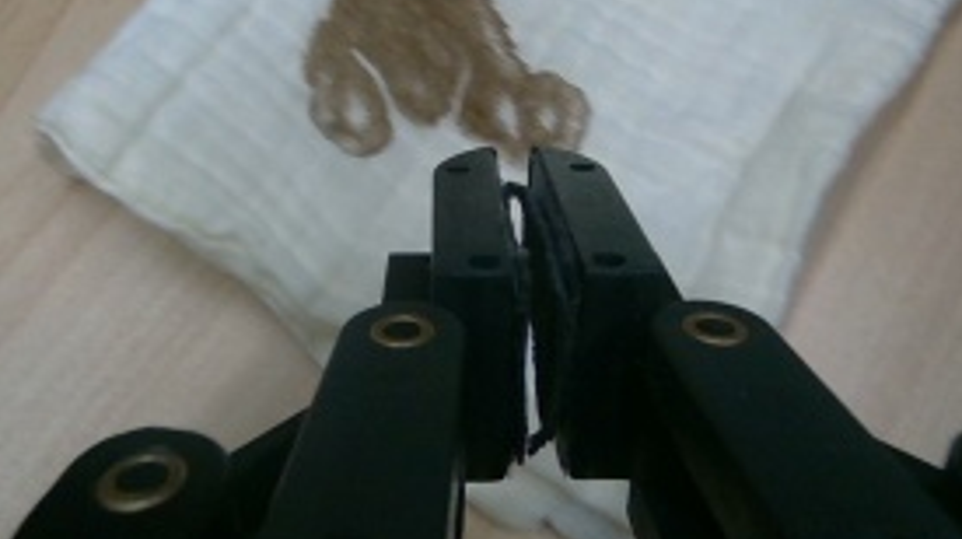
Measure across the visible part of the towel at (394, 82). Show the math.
Physical size ≈ 19.2 cm
Opposite edges: (71, 82), (904, 82)
Apparent size = 904 − 71 = 833 px
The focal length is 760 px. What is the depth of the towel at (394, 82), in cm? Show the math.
Depth = focal length × physical size / apparent size = 760 × 19.2 / 833 = 17.5 cm
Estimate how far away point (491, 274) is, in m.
0.081
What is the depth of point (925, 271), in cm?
16.2
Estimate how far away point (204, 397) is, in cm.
14.4
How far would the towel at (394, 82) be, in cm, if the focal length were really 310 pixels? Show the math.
Depth = focal length × physical size / apparent size = 310 × 19.2 / 833 = 7.1 cm
